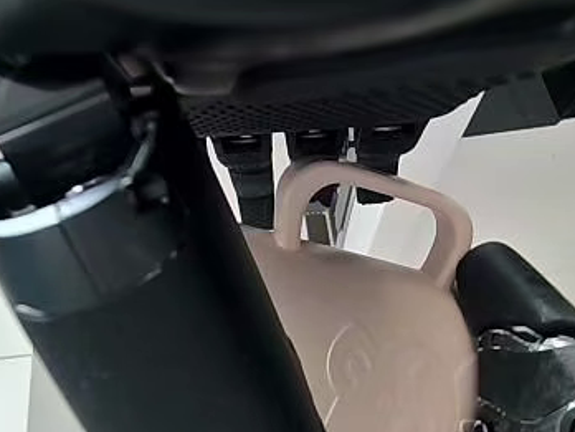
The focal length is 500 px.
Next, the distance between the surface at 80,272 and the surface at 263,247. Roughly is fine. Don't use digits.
Eight centimetres.
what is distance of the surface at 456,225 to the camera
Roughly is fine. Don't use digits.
Fourteen centimetres.
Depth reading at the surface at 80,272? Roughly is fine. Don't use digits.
Six centimetres.
